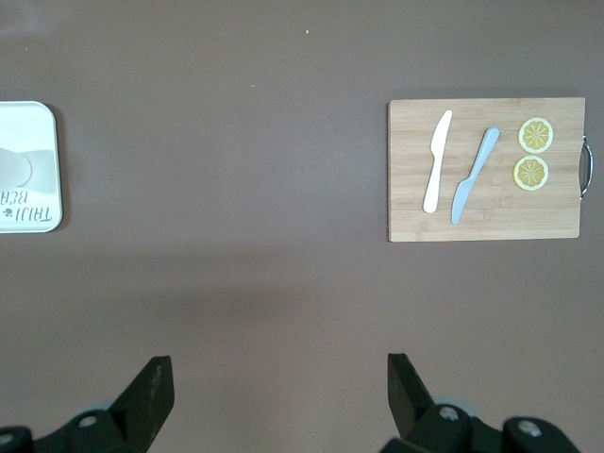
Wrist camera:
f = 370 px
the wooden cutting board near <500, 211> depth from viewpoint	62 cm.
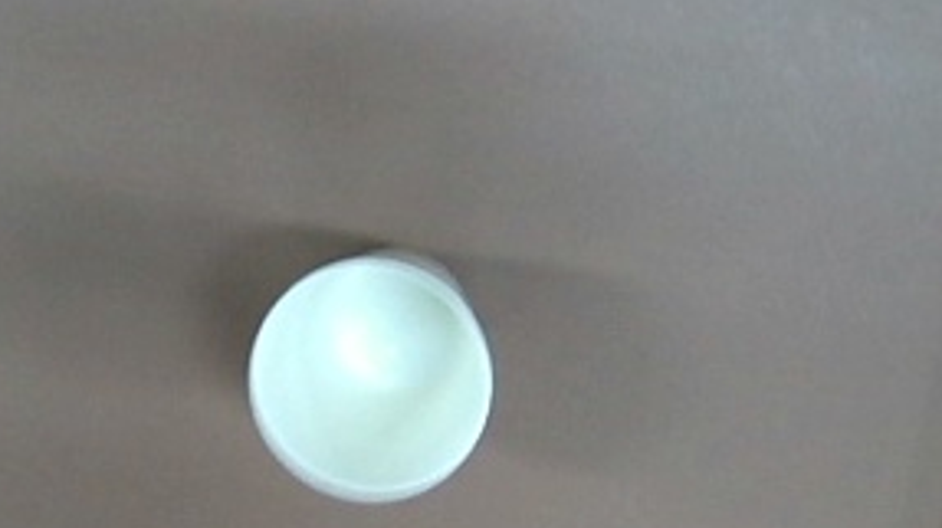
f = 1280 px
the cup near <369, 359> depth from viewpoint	44 cm.
